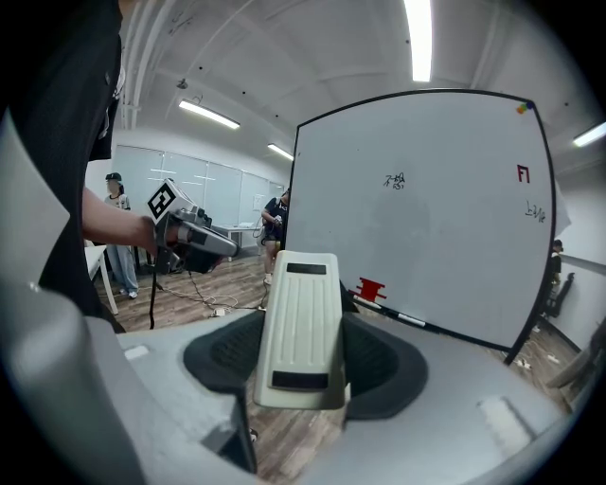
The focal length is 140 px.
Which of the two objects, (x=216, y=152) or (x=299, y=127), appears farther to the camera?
(x=216, y=152)

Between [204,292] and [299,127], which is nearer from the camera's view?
[299,127]

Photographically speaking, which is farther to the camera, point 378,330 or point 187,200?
point 187,200

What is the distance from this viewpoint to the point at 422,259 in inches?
16.61

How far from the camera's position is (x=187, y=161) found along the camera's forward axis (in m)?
2.804

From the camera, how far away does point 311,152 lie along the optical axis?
2.470ft

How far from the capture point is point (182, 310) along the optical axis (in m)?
1.345

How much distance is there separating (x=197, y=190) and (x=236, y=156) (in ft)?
5.082

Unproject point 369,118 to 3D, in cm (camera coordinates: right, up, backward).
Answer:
(30.4, 56.7, -50.6)

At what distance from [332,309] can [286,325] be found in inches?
1.30

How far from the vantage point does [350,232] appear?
0.615 m

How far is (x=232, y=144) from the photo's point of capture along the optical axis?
3.491 meters

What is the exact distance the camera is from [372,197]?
0.540m

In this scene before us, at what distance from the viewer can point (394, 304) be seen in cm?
48.5

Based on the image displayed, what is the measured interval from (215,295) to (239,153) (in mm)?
4029

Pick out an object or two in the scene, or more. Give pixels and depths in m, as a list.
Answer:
- eraser [300, 328]: 0.084 m

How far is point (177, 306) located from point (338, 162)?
2.277m

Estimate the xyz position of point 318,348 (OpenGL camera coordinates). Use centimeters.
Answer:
(0.9, -6.7, -7.8)
